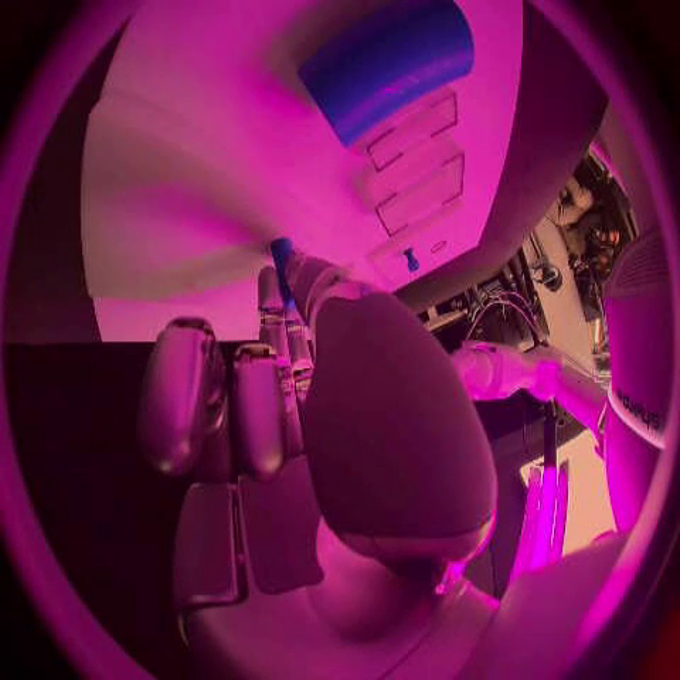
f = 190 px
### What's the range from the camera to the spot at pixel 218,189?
0.082 m.

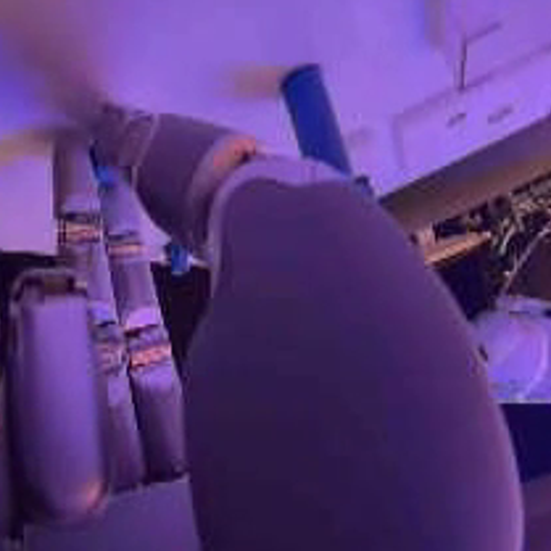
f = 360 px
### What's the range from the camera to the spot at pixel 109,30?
0.091 m.

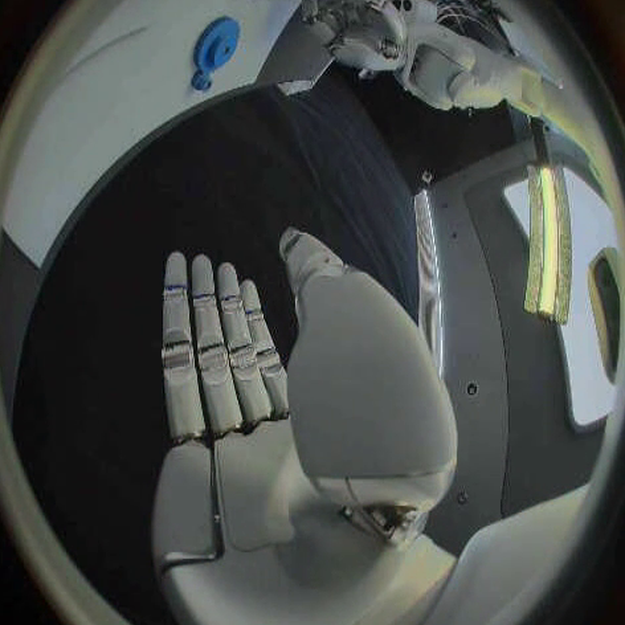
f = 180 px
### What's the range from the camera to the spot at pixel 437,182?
2.133 m.

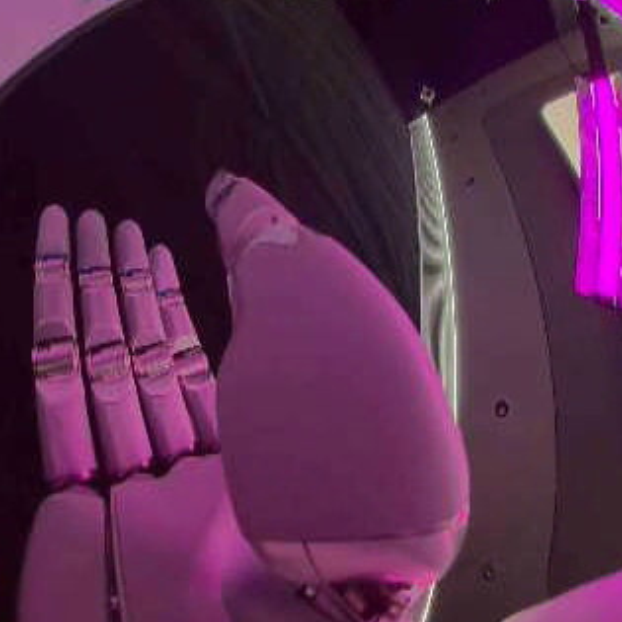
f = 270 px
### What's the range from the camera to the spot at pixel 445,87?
2.316 m.

